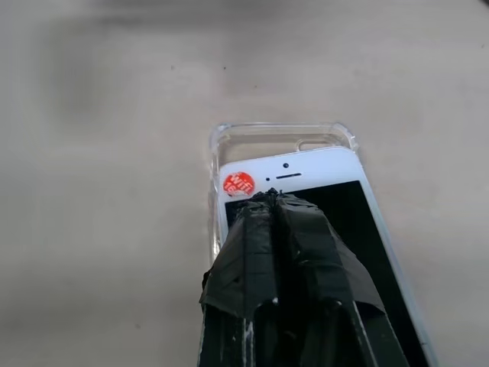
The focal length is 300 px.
**To slide the phone toward the centre of the photo, which side of it should I push, right or left?**
Right

**If the camera rolled a full turn around its lens axis, which side of the image would the phone be on, right or left?**
Right

